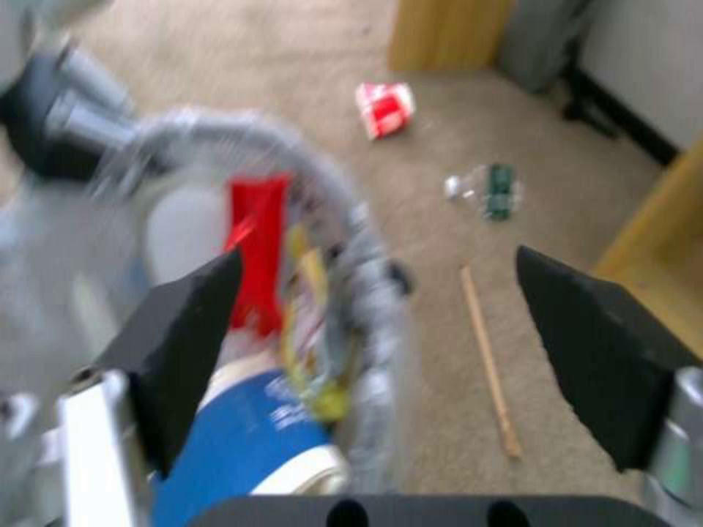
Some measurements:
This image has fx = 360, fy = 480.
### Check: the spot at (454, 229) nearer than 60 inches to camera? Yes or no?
yes

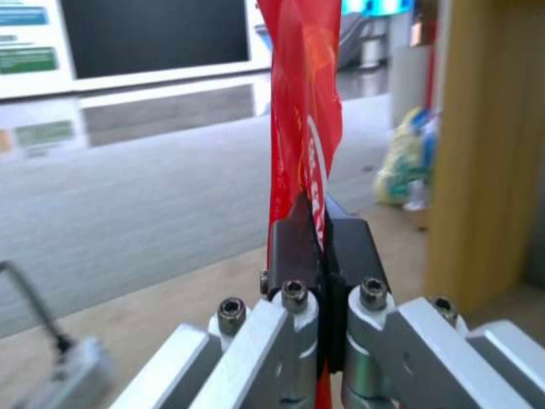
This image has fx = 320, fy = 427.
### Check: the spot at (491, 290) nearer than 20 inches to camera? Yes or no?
no

